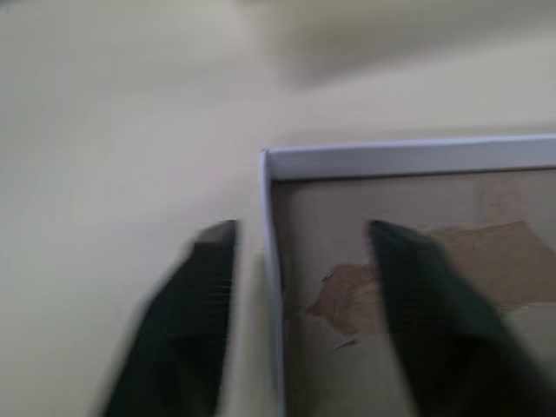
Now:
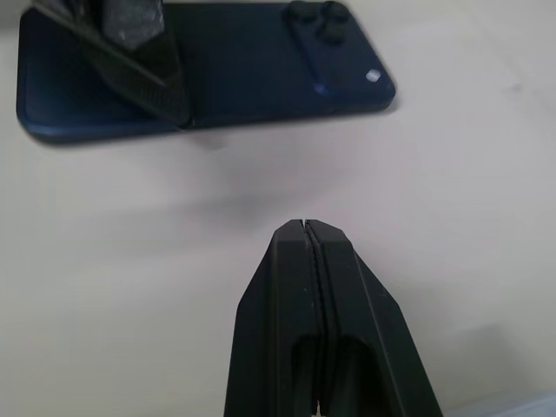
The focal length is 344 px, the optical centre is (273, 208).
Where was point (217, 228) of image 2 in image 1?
[224, 17]
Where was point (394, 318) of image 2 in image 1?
on the gripper
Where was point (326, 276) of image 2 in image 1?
on the gripper
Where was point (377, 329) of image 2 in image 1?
on the gripper
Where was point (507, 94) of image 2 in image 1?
out of view
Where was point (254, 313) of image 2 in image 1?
on the gripper
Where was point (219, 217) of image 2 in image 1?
[225, 12]
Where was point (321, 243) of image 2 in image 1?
on the gripper
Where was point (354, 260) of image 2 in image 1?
on the gripper
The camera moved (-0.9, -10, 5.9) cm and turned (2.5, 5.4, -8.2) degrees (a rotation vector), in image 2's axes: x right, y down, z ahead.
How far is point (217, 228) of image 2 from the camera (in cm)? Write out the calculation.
In image 1: (224, 17)
Lens distortion: small
With the camera's turn undone = (224, 17) rotated by (-2.5, -5.4, 8.2) degrees = (219, 26)
Disparity in y = 26 - 228 = -202 px
Pixels from centre = 26 - 208 = -182 px
Depth = (focal length · move down - pixels from centre · move ahead) / disparity = (344 · (-10) - (-182) · 5.9) / (-202) = (-3440 - (-1073.8)) / (-202) = -2366.2 / (-202) = 11.7 cm
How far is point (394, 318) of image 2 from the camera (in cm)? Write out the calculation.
In image 1: it moves with the camera, so can't triangulate
Depth by eye ≈ 6.3 cm
